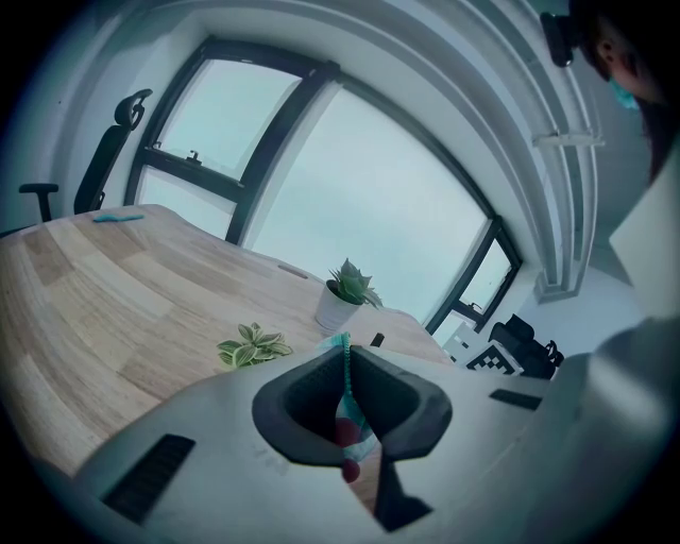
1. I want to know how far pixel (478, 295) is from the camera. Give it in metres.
1.392 m
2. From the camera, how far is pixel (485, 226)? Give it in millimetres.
1119 mm
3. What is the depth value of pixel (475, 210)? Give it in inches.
41.2 in
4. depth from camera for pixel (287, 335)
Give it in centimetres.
30.2 cm
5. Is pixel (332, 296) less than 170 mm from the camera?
no
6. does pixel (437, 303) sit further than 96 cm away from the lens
yes
